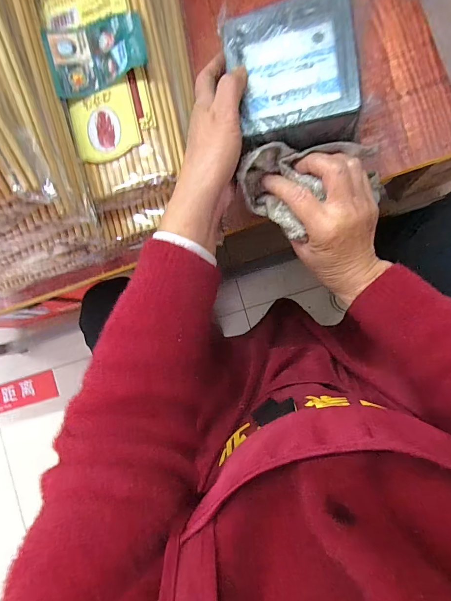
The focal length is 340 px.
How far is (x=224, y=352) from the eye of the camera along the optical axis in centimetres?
56.1

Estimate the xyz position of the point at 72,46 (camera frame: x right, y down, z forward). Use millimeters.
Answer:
(-152, -251, 343)

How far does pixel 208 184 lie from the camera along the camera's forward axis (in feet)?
0.91

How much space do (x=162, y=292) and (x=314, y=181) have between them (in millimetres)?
172

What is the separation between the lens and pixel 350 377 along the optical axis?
1.560 ft

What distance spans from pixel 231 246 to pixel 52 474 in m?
0.71

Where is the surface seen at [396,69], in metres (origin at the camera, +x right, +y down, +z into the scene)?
(0.192, -0.260, 0.395)

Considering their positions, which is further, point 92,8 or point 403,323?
point 92,8

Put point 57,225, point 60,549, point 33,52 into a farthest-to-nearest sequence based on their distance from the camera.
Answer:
point 33,52, point 57,225, point 60,549

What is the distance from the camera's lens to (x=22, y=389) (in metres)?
0.96

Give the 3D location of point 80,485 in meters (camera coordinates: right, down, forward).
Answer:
(-0.094, 0.120, 0.213)

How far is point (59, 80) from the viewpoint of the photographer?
0.34 m

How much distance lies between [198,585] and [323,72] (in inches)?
14.30

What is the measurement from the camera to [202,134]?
0.28 meters

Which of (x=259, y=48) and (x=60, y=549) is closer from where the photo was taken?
(x=60, y=549)

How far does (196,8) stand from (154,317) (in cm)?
41.3

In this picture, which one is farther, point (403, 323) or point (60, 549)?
point (403, 323)

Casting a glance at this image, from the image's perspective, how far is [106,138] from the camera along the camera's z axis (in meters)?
0.34

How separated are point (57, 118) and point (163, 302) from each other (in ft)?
0.71

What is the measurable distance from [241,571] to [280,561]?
1.9cm

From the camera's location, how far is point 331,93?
0.29 meters

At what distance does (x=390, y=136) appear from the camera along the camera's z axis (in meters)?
0.39

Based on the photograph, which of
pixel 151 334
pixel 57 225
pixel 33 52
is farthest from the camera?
pixel 33 52
